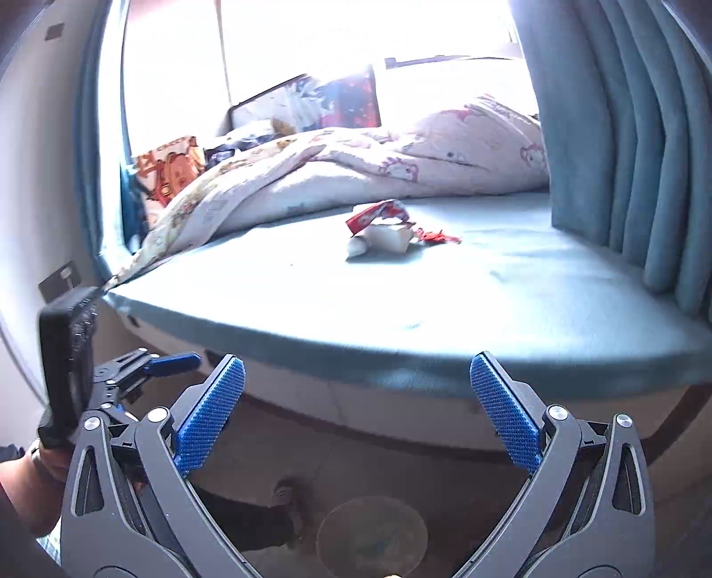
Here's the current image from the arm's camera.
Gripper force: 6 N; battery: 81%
Report the depth value at the bed at column 490, row 285. (in inches) Just the number.
10.3
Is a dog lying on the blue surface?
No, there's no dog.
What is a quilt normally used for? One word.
Warmth
How far into the scene is the spot at pixel column 240, row 76, counting from the camera, in inches? Just the number.
40.5
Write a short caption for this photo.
A gripper reaches toward a blue padded window seat with a rumpled pink quilt and a few small items on it.
How far away from the viewer does the spot at pixel column 188, row 84 sit, in inches? Just the number.
33.5
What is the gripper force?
The gripper force reads 6 N.
Estimate depth: the point at column 392, row 227. (in inches) Just the number.
14.3
